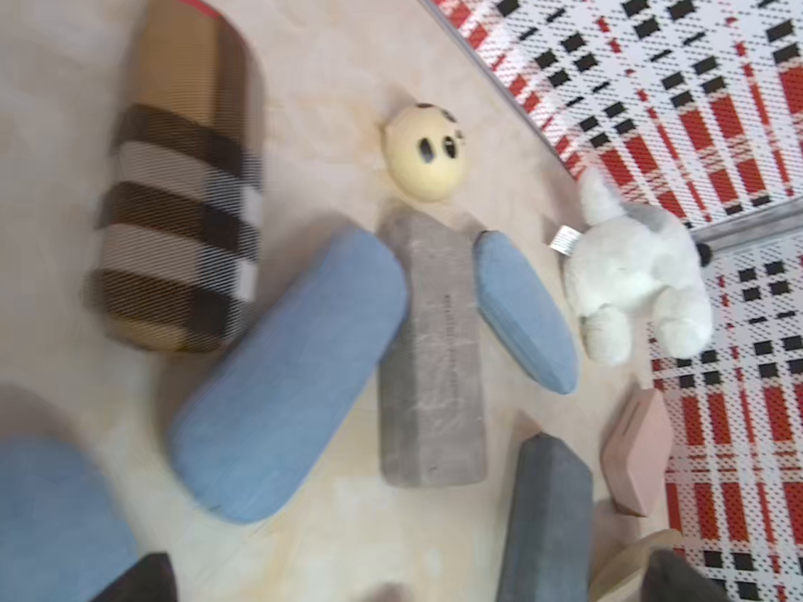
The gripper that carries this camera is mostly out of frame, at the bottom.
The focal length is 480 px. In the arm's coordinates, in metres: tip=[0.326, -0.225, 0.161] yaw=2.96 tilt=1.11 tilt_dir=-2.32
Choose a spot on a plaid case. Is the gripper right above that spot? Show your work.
Plaid case: at (174, 280)
Where the gripper would land: (133, 546)
Gap right in the image ≈ -0.017 m (measured in the arm's xy plane; from this camera angle, the point appears right of the landing spot)
Gap up in the image ≈ 0.088 m
Image right, in the arm's axes = (cos(yaw), sin(yaw)) = (cos(2.96), sin(2.96)) = (-0.984, 0.181)
Image up, in the arm's axes = (-sin(yaw), cos(yaw)) = (-0.181, -0.984)
Move = gap right × image right + gap up × image up = -0.017 × (-0.984, 0.181) + 0.088 × (-0.181, -0.984) = (0.001, -0.090) m
Goal = tip + move = (0.326, -0.225) + (0.001, -0.090) = (0.327, -0.315) m
Length of the move = √(0.001² + (-0.090)²) = 0.090 m
Lined up (within 0.02 m)? 0.090 ≥ 0.02, so no
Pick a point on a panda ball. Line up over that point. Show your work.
Panda ball: at (424, 140)
Where the gripper would land: (133, 546)
Gap right in the image ≈ 0.129 m
Gap up in the image ≈ 0.235 m
Image right, in the arm's axes = (cos(yaw), sin(yaw)) = (cos(2.96), sin(2.96)) = (-0.984, 0.181)
Image up, in the arm's axes = (-sin(yaw), cos(yaw)) = (-0.181, -0.984)
Move = gap right × image right + gap up × image up = 0.129 × (-0.984, 0.181) + 0.235 × (-0.181, -0.984) = (-0.169, -0.208) m
Goal = tip + move = (0.326, -0.225) + (-0.169, -0.208) = (0.157, -0.433) m
Length of the move = √((-0.169)² + (-0.208)²) = 0.268 m
Lined up before the move (within 0.02 m)? 0.268 ≥ 0.02, so no
